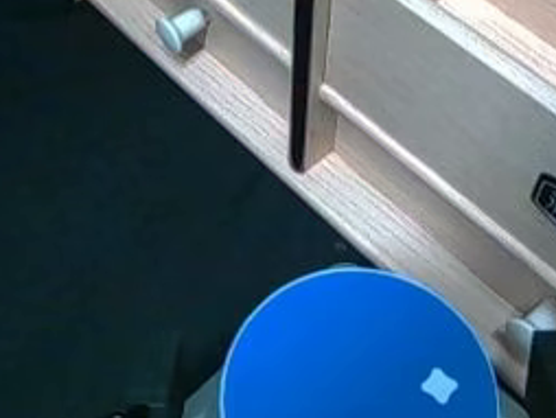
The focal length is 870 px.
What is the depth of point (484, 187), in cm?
19.5
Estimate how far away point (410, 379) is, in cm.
16.5
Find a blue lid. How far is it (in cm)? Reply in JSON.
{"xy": [357, 386], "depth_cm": 16.4}
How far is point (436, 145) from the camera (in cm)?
20.1
